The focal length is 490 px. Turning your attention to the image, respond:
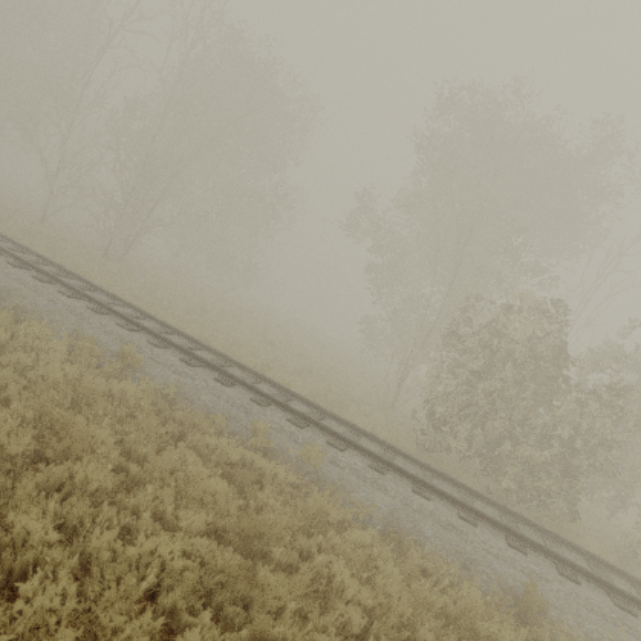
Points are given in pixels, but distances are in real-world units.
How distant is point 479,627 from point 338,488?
3.25 meters

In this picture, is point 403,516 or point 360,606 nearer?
point 360,606

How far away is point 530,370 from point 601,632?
24.6ft

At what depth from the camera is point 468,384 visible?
14.6 meters

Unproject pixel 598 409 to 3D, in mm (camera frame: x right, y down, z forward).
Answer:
(7418, 2440, 13295)

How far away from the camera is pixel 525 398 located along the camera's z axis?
1339cm

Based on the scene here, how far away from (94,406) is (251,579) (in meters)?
3.70

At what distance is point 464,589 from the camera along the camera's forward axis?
7104 millimetres

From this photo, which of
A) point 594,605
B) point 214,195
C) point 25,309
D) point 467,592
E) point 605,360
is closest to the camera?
point 467,592

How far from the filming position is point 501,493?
43.7 ft

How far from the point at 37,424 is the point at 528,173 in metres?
26.0

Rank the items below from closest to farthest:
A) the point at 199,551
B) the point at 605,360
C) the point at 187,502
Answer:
the point at 199,551 → the point at 187,502 → the point at 605,360

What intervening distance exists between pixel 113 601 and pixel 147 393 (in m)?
5.15

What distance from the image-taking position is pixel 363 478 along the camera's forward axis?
9463mm

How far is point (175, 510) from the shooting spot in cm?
618

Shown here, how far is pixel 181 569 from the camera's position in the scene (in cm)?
503

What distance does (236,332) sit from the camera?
2229cm

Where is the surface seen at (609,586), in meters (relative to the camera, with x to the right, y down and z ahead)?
(5.42, 5.04, 9.04)

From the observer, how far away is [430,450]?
14724mm

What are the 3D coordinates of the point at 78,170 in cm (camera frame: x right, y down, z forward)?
(-1276, -775, 2599)

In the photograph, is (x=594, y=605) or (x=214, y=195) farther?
(x=214, y=195)

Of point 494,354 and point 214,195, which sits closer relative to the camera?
point 494,354
